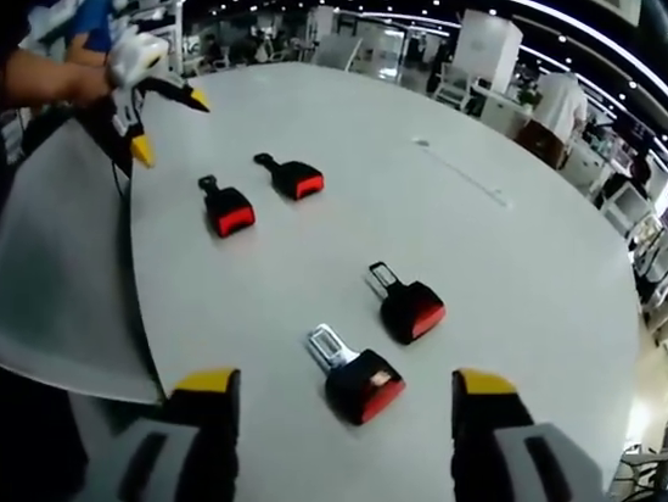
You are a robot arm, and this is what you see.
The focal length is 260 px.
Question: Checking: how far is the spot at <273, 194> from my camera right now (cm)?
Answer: 34.7

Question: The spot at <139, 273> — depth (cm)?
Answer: 23.6

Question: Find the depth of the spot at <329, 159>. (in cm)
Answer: 43.1

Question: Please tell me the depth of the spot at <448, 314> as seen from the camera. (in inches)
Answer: 9.5

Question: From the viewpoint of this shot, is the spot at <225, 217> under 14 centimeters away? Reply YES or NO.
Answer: NO

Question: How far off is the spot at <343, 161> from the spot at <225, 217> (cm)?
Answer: 24.2

